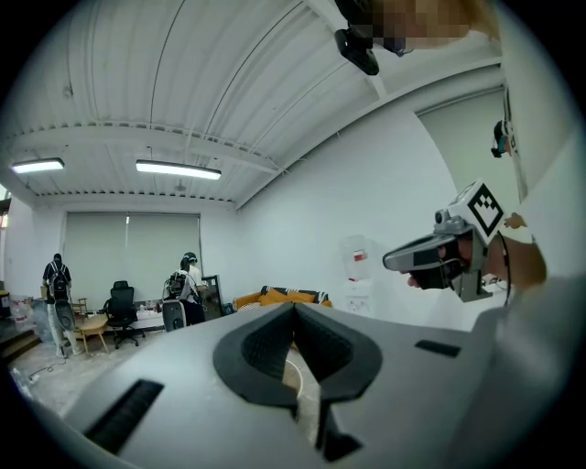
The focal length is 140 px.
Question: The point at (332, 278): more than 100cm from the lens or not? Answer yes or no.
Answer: Yes

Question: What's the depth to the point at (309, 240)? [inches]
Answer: 83.9in

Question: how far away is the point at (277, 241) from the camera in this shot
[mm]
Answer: 2663mm

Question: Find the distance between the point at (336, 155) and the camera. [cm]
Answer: 174.9cm

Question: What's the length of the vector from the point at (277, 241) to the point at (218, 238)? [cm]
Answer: 186.8cm

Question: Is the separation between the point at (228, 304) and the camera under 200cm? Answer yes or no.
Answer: No

